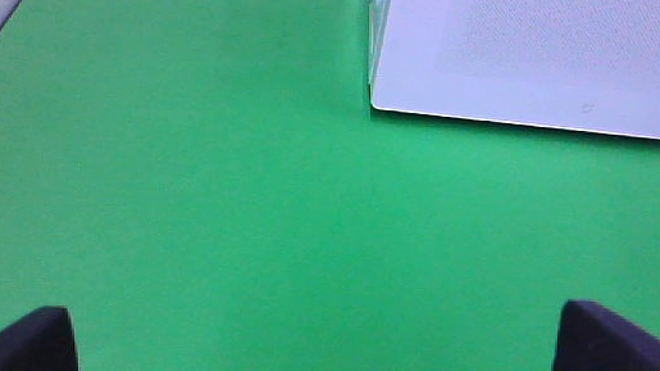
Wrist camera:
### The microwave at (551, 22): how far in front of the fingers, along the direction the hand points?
About 0.375 m along the axis.

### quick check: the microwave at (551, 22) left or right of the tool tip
Pretty sure it's right.

